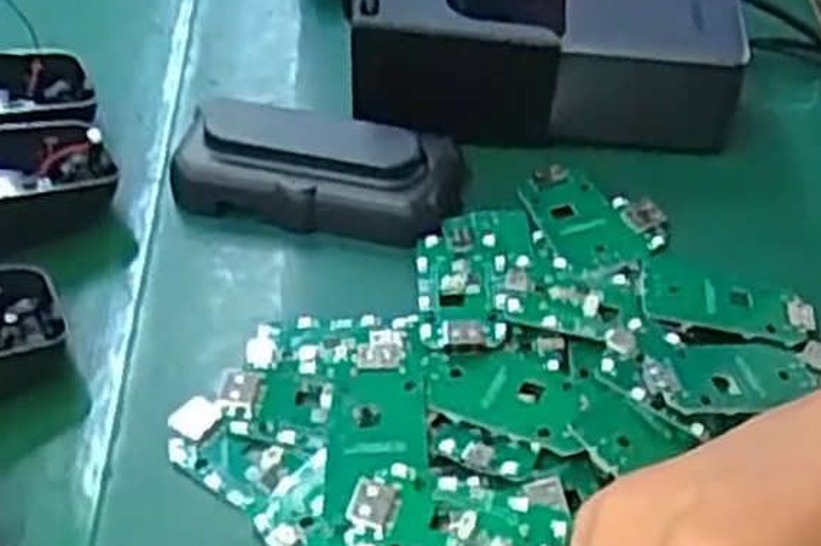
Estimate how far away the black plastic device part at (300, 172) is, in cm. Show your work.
Edges: (174, 152), (463, 200)
True span ~ 11.3 cm
Span in pixels = sqrt((463 - 174)**2 + (200 - 152)**2) = 293 px
Focal length ~ 1140 px
Depth = focal length * true span / span in pixels = 1140 * 11.3 / 293 = 44.0 cm
